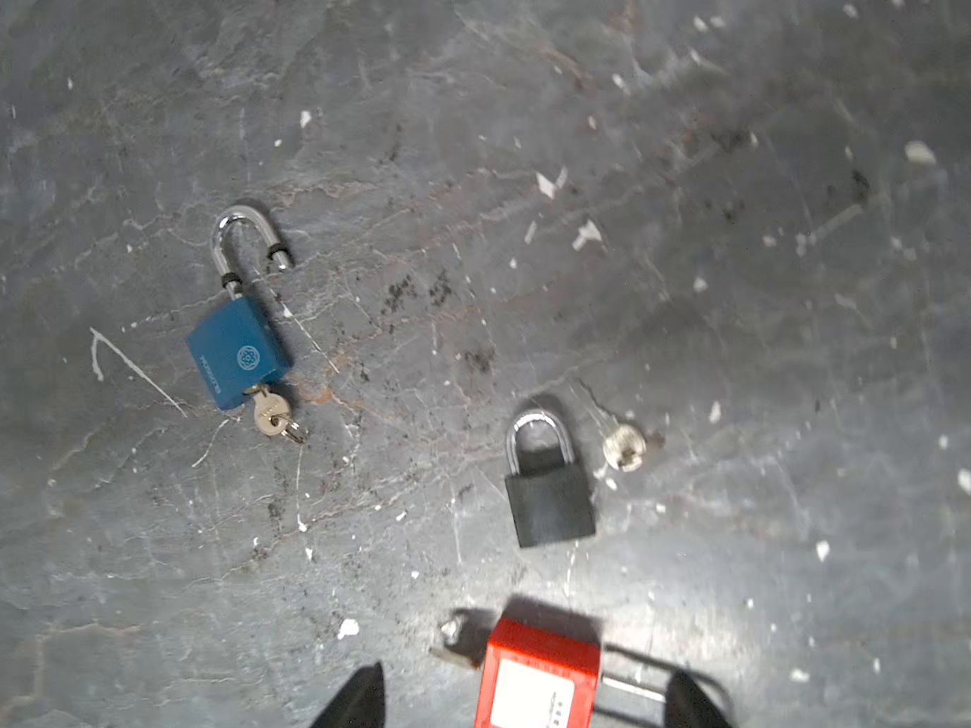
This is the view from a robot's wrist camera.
Question: Relative to the hand, does the key fall on the left or right? Tell me briefly.
Answer: Left, no doubt.

Question: How far ahead, along the approach direction, is the key from the gripper fingers? Tell me briefly.
Answer: 13.5 centimetres from the fingertips.

Question: Gripper needs to go left or right to reach the small black padlock? Tell me briefly.
Answer: The answer is right.

Question: Forward gap along the gripper's axis between gripper tips and the small black padlock? Tell me briefly.
Answer: 9.3 centimetres from the fingertips.

